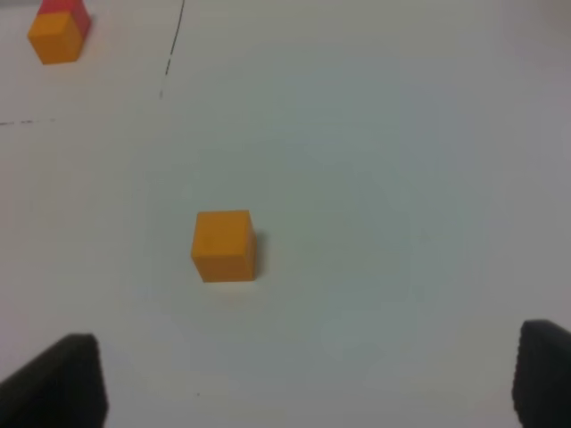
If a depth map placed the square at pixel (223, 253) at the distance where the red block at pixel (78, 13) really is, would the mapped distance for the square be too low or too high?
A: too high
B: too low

A

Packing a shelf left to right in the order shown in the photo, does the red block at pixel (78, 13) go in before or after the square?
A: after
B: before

B

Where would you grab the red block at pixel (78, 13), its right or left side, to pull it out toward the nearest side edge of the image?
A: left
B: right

A

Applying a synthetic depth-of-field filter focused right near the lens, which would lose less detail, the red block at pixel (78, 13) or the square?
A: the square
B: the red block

A

